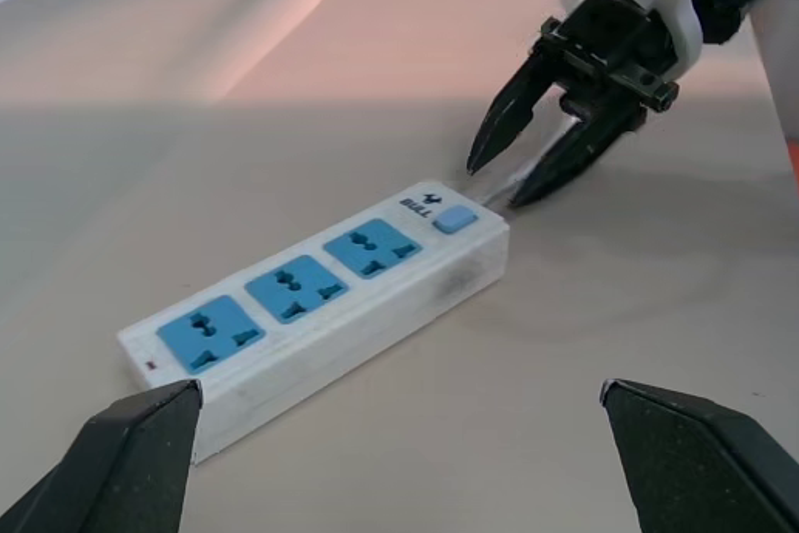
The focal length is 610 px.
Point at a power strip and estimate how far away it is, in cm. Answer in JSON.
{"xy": [266, 337], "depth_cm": 24.7}
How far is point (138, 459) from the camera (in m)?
0.07
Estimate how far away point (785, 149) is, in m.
0.38
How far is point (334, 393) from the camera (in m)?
0.27
